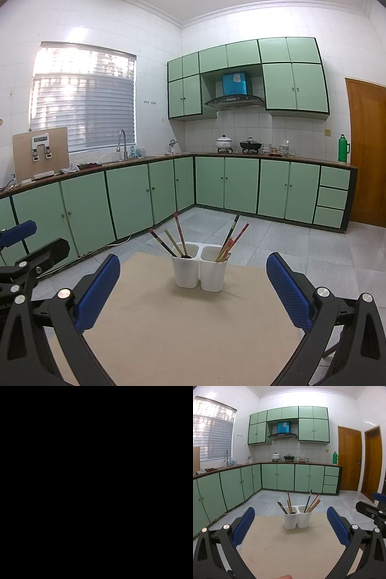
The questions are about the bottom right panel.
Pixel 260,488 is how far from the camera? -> 257 cm or so.
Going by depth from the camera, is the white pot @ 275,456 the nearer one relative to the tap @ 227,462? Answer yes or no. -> no
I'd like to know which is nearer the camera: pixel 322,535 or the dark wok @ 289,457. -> Pixel 322,535 is nearer the lens.
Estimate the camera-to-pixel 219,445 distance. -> I'd estimate 144 cm.
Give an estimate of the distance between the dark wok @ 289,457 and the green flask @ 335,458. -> The distance is about 122 cm.
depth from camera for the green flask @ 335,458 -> It's roughly 210 cm from the lens.
